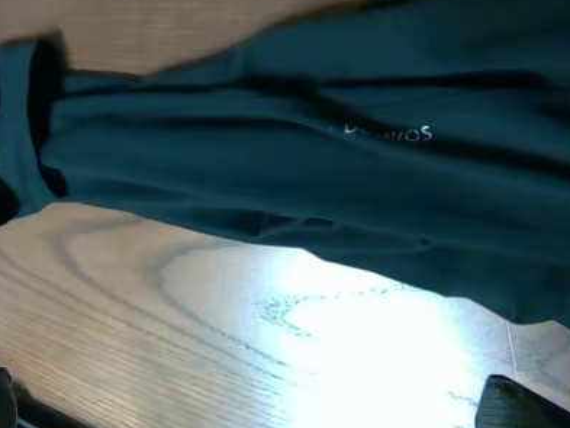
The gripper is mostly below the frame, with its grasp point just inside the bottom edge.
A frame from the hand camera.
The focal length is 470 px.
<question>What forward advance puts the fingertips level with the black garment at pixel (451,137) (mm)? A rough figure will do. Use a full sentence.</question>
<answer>The forward offset of the black garment at pixel (451,137) from the gripper's fingertips along the gripper's pointing direction is 148 millimetres.</answer>
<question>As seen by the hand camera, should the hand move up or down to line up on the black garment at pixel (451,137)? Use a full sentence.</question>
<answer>As shown by the wrist cam, the gripper reaches the black garment at pixel (451,137) in aim by moving up.</answer>
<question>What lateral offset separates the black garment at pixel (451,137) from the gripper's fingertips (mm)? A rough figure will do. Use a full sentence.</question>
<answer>The off-center distance of the black garment at pixel (451,137) from the gripper centerline is 95 millimetres to the right.</answer>
